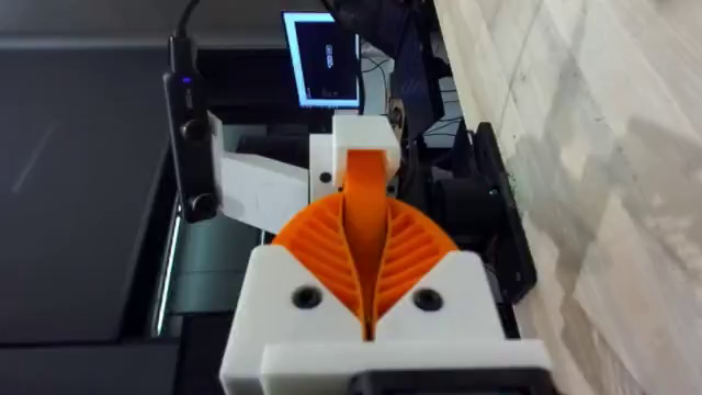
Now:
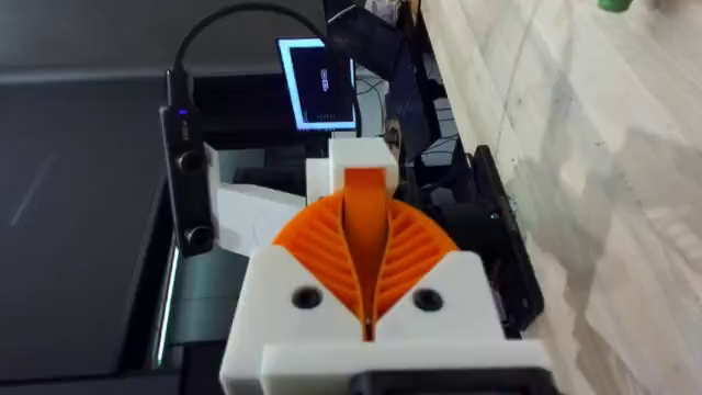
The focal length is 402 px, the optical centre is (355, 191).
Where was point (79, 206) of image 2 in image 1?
[81, 176]
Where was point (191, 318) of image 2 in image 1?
[191, 287]
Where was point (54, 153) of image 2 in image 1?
[56, 121]
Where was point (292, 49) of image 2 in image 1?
[297, 23]
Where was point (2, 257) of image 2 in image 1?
[5, 223]
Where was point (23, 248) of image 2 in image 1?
[25, 215]
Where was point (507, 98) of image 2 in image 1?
[513, 75]
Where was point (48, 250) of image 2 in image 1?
[50, 218]
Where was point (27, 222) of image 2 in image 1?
[30, 189]
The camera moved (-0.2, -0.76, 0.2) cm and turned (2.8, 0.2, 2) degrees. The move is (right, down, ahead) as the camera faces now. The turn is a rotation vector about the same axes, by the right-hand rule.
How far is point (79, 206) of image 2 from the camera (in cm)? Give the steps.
In image 1: (81, 176)
Lens distortion: small
Without the rotation = (81, 176) rotated by (-2.8, -0.2, -2) degrees = (79, 205)
Parallax in y = 205 − 206 = -1 px, too small to triangulate
Depth ≈ 237.6 cm
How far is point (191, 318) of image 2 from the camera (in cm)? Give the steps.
In image 1: (191, 287)
Lens distortion: small
Without the rotation = (191, 287) rotated by (-2.8, -0.2, -2) degrees = (191, 314)
Parallax in y = 314 − 318 = -4 px, too small to triangulate
Depth ≈ 379.6 cm
